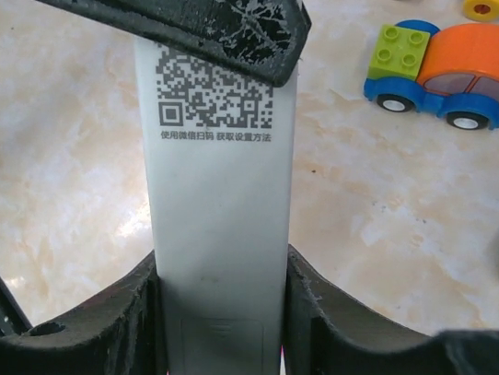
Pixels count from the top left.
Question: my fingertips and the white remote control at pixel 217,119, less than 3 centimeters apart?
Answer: no

